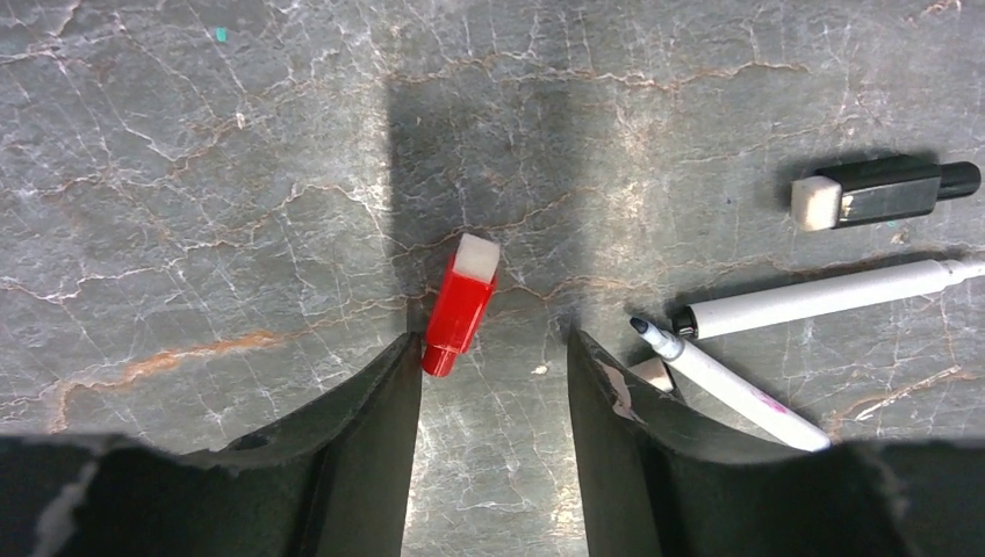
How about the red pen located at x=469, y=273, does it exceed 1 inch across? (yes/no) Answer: No
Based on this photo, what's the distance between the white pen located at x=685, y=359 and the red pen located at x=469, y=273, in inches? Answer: Approx. 2.6 inches
